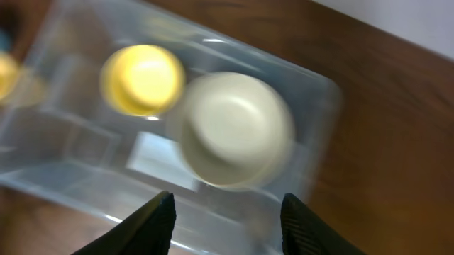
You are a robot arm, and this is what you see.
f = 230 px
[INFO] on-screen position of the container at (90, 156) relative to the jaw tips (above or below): above
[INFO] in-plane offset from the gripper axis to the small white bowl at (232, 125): 1.0 cm to the right, then 8.6 cm down
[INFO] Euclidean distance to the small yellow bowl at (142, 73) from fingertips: 37.3 cm
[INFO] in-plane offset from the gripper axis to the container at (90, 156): 24.5 cm to the left, then 15.0 cm down
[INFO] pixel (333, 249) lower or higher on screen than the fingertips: lower
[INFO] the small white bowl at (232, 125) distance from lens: 38.3 cm
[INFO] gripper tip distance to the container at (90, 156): 40.1 cm
